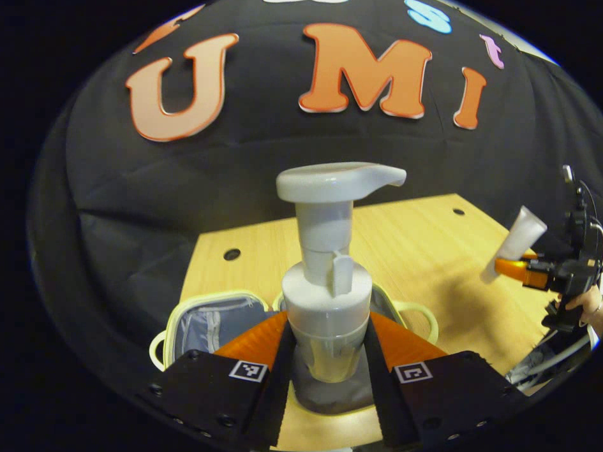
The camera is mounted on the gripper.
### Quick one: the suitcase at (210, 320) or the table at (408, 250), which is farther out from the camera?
the table

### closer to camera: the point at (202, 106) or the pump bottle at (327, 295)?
the pump bottle at (327, 295)

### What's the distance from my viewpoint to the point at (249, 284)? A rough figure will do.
475 mm

